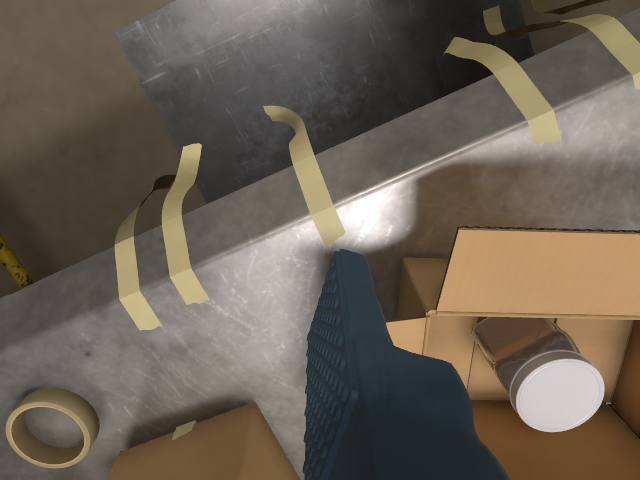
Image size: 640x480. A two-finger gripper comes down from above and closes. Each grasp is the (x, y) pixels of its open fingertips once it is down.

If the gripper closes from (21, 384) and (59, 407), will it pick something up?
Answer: Yes

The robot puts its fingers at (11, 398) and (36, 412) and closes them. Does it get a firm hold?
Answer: Yes

